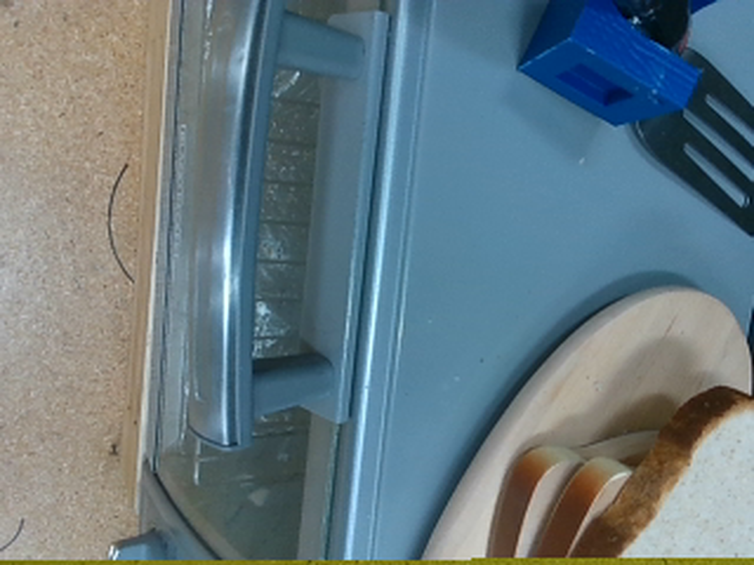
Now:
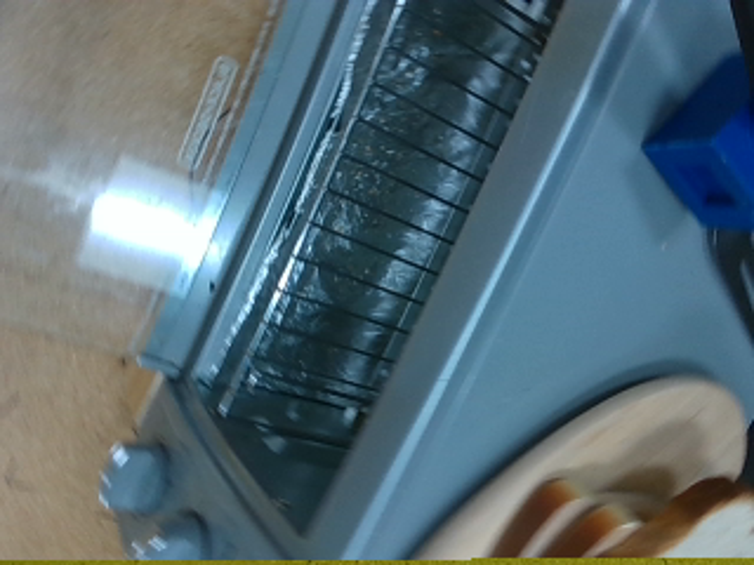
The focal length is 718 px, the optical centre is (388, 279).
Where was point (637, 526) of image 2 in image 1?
[627, 474]
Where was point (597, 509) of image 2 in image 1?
[579, 469]
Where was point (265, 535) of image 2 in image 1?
out of view
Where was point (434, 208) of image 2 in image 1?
hidden
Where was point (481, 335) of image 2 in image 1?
[394, 324]
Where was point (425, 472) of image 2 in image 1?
[389, 487]
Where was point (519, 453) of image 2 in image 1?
[489, 432]
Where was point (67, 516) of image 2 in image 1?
out of view
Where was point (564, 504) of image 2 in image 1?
[543, 475]
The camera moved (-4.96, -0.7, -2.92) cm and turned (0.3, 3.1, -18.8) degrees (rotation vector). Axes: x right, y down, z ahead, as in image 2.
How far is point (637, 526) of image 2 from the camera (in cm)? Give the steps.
Same point in image 1: (627, 474)
Lens distortion: small
With the camera's turn undone = (627, 474) rotated by (-0.3, -3.1, 18.8) degrees = (511, 535)
Shift in x = 511 - 637 = -126 px
Pixels from centre = 511 - 388 = 123 px
Depth = (focal length * move right - pixels from centre * move ahead) / shift = (718 * (-4.96) - 123 * (-2.92)) / (-126) = (-3561.28 - (-359.16)) / (-126) = -3202.12 / (-126) = 25.4 cm
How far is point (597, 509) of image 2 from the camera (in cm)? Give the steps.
Same point in image 1: (579, 469)
Lens distortion: small
With the camera's turn undone = (579, 469) rotated by (-0.3, -3.1, 18.8) degrees = (468, 516)
Shift in x = 468 - 597 = -129 px
Pixels from centre = 468 - 388 = 80 px
Depth = (focal length * move right - pixels from centre * move ahead) / shift = (718 * (-4.96) - 80 * (-2.92)) / (-129) = (-3561.28 - (-233.6)) / (-129) = -3327.68 / (-129) = 25.8 cm
